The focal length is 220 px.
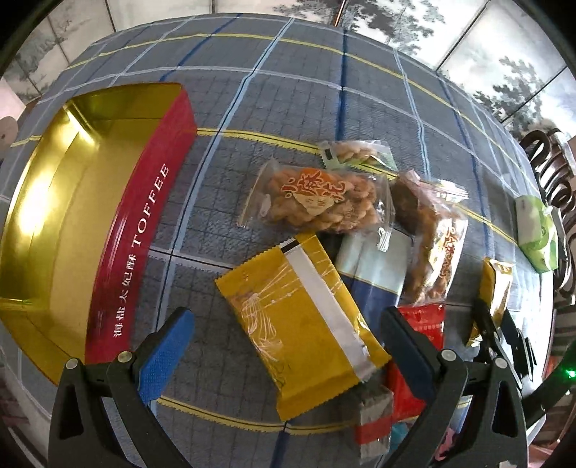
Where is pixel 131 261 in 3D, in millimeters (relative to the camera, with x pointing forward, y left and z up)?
(115, 98, -10)

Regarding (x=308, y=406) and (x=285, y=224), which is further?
(x=285, y=224)

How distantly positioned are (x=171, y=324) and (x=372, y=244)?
12.6 centimetres

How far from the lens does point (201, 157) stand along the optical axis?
0.522 ft

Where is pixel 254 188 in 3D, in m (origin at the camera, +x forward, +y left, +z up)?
(0.158, 0.024, 0.041)

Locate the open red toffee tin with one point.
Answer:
[72,216]

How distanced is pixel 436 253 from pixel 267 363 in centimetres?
13.0

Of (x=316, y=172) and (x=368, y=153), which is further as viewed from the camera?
(x=368, y=153)

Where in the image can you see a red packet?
(423, 328)

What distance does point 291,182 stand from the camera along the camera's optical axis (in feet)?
0.458

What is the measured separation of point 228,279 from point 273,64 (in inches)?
9.59

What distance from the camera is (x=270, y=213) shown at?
0.145 meters

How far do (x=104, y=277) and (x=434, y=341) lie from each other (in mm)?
231

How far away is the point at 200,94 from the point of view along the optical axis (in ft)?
0.575

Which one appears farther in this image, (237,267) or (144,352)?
(237,267)

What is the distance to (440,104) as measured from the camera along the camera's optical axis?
0.238 meters

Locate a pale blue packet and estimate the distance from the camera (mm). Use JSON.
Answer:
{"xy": [374, 266], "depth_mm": 140}

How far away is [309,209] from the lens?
0.134 metres

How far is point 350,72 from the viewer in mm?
214

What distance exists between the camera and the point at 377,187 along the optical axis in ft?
0.453
